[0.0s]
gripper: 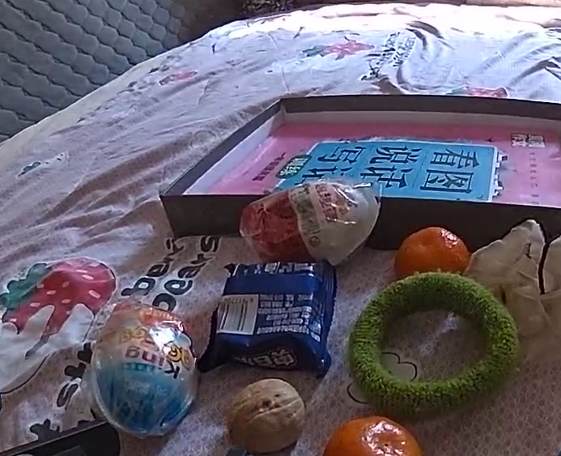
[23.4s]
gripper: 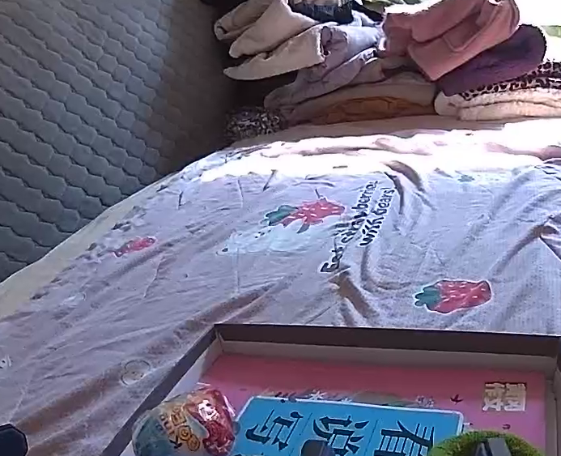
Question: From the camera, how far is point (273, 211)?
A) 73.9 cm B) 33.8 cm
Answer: A

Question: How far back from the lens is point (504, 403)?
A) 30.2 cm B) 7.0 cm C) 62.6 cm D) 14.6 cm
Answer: A

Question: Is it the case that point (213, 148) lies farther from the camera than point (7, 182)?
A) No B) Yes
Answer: B

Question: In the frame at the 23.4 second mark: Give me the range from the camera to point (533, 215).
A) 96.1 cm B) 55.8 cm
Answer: B

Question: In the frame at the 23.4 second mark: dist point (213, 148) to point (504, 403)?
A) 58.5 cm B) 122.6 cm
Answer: B

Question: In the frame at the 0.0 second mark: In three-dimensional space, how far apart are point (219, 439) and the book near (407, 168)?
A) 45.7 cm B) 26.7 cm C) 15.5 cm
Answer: B

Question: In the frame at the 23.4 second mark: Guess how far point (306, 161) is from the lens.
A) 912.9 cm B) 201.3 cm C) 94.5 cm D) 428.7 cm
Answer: C

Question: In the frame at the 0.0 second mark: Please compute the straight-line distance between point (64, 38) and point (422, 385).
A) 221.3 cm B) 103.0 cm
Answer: B

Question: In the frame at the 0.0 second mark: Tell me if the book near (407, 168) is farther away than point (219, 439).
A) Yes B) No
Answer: A

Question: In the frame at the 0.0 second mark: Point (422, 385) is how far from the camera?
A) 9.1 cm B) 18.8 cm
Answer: B

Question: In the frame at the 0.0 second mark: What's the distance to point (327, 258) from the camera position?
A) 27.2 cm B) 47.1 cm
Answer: A

